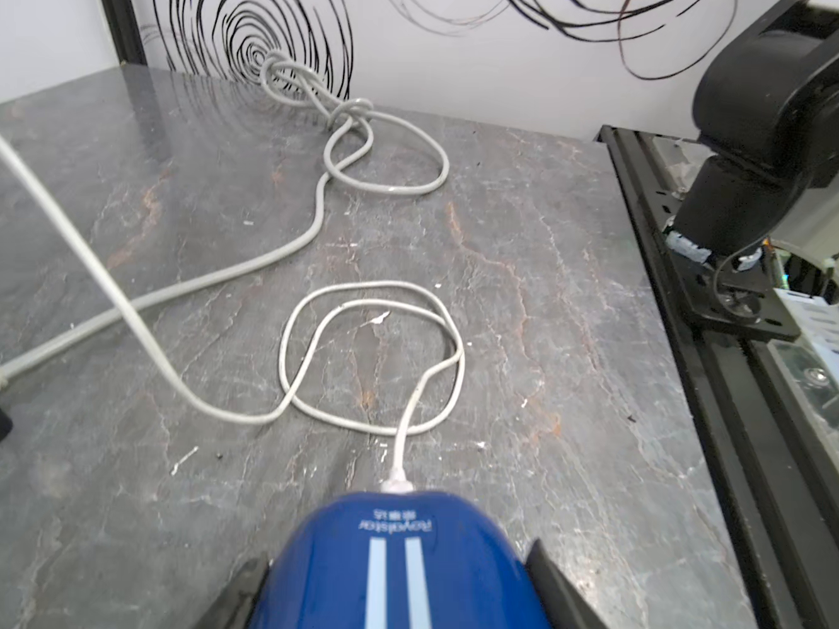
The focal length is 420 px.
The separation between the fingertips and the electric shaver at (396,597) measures 25 mm.
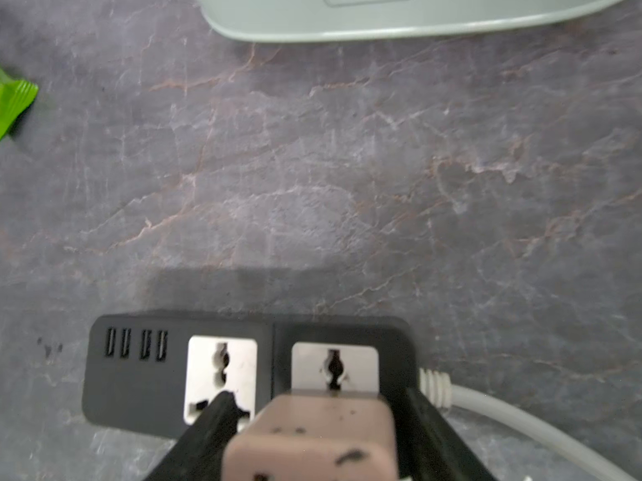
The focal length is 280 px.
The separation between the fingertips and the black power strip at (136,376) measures 93 mm.
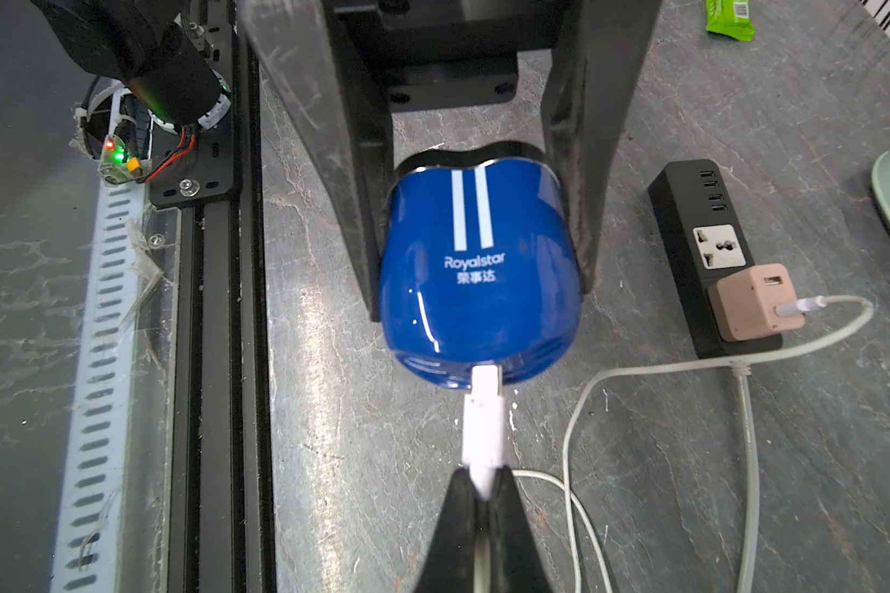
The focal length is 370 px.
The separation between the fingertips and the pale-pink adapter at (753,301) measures 227 mm.
